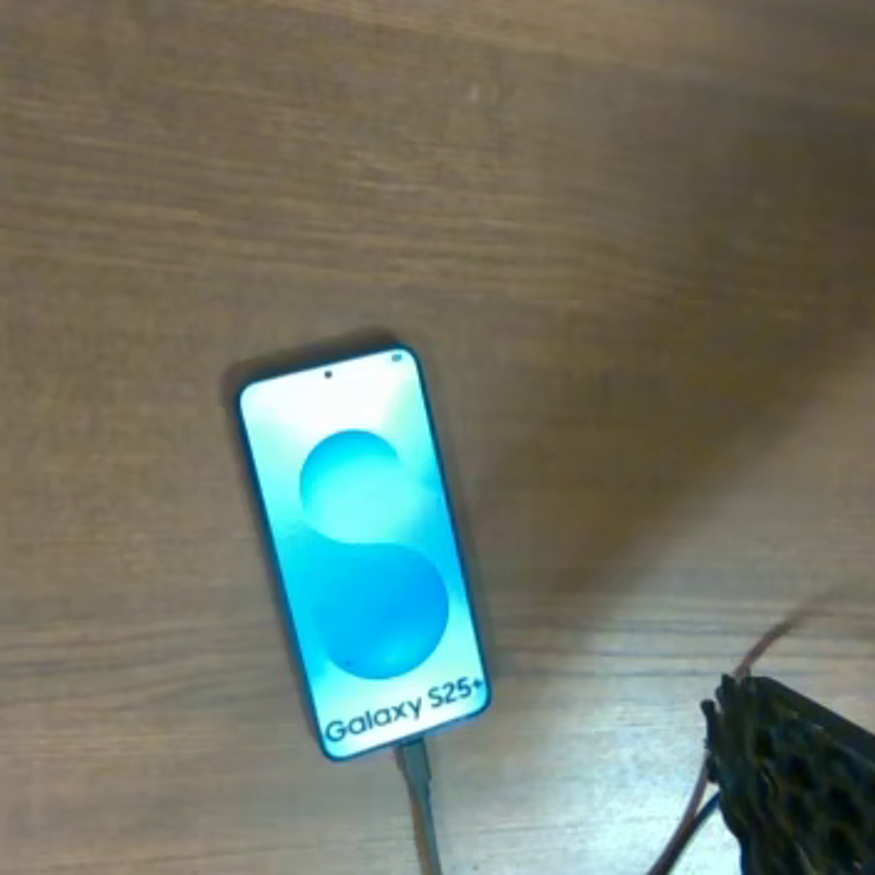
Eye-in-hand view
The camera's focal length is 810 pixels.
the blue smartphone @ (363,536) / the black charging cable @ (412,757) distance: 100 mm
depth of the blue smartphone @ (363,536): 320 mm
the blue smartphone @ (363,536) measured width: 73 mm
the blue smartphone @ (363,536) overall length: 157 mm
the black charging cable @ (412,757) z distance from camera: 340 mm
